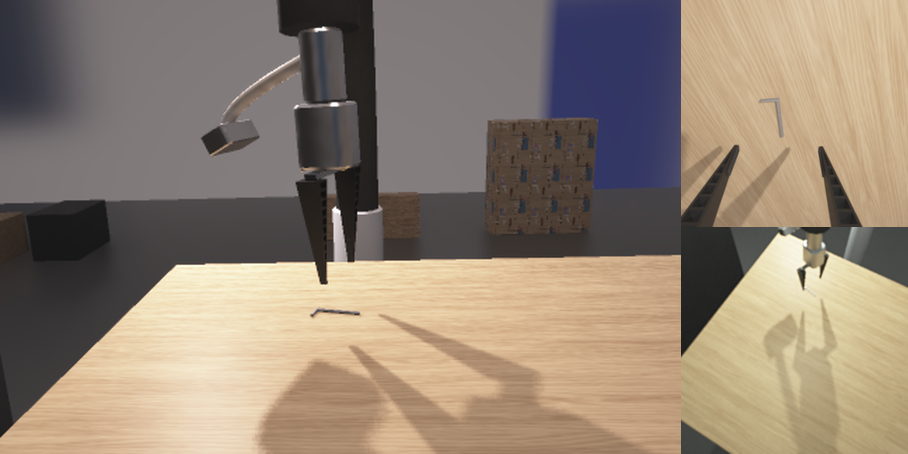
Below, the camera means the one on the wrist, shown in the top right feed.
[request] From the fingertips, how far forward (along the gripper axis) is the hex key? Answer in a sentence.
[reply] To be level with the hex key, the gripper must still advance 0.041 m.
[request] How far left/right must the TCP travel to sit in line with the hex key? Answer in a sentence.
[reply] Compared with the fingertips, the hex key sits off to the side by 0.003 m left.
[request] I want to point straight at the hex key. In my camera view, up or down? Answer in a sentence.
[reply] Aiming the end effector at the hex key requires, in the camera image, a move up.
